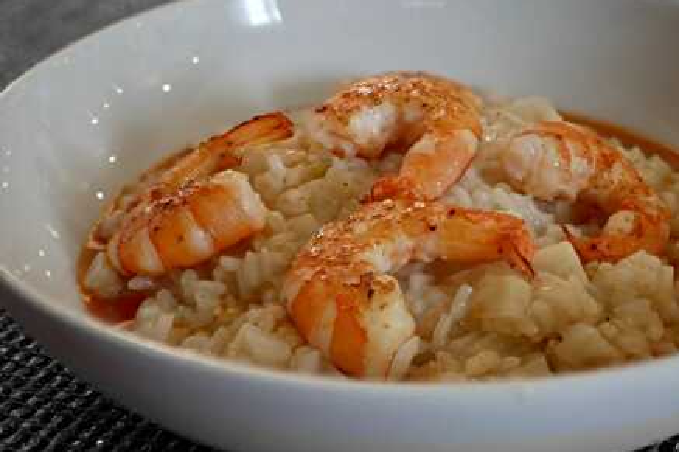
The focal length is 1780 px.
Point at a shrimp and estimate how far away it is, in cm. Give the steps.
Position in the image: (365, 285)
Opposite edges: (294, 322), (502, 213)
Apparent size = √((502 - 294)² + (322 - 213)²) = 235 px
Real size ≈ 5.2 cm
Distance from the camera = focal length · real size / apparent size = 1780 · 5.2 / 235 = 39.4 cm
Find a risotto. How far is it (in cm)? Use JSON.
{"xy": [457, 288], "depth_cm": 41.0}
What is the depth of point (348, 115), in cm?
45.0
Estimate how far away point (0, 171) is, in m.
0.44
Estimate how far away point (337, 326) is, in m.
0.38
